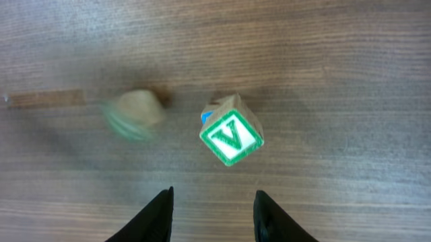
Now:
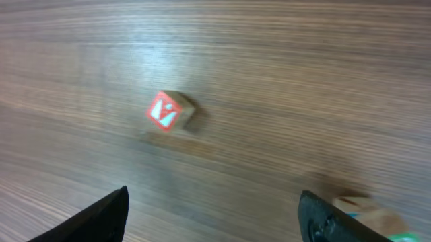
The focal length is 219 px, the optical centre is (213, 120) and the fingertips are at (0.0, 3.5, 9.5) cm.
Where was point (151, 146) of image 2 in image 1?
[23, 111]
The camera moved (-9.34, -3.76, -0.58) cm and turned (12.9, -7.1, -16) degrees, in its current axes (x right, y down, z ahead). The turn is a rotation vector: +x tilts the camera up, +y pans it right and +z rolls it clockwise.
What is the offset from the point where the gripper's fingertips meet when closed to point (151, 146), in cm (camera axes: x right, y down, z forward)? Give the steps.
In image 1: (23, 111)
Lens distortion: small
Without the rotation = (23, 111) rotated by (-12.9, 7.1, 16) degrees = (69, 115)
Disparity in x = 69 − 151 = -82 px
Pixels from centre = 69 − 213 = -144 px
Depth = (focal length × move right − pixels from centre × move ahead) ÷ disparity = (219 × (-9.34) − (-144) × (-0.58)) ÷ (-82) = (-2045.46 − 83.52) ÷ (-82) = -2128.98 ÷ (-82) = 26.0 cm
Right of the camera = (x − centre x) × depth ÷ focal length = (151 − 213) × 26.0 ÷ 219 = -7.4 cm
Down from the camera = (y − centre y) × depth ÷ focal length = (146 − 120) × 26.0 ÷ 219 = 3.1 cm
From the fingertips = (right, down, depth) − fingertips = (-7.4, 3.1, 26.0) − (0.0, 3.5, 9.5) = (-7.4, -0.4, 16.5) cm
Between the fingers? no
